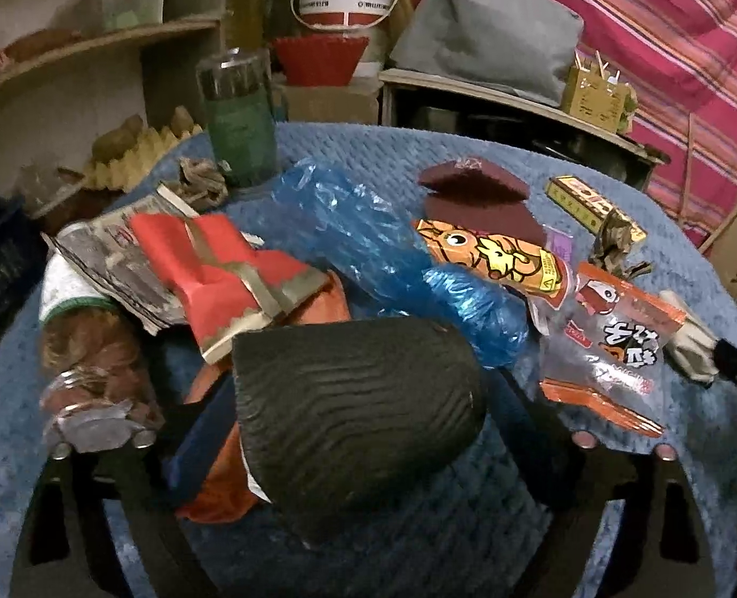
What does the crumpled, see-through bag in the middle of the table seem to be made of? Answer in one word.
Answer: Plastic
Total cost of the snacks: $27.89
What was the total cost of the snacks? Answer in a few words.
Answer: $27.89 in total
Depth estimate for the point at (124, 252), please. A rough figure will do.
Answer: 137 millimeters
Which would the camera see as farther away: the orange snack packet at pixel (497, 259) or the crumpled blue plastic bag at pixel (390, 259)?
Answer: The orange snack packet
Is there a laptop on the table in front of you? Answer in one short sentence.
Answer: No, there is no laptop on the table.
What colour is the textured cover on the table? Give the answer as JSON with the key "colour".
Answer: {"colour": "blue"}
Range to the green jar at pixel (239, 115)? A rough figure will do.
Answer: 203 millimeters
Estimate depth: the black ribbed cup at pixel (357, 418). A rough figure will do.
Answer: 80 millimeters
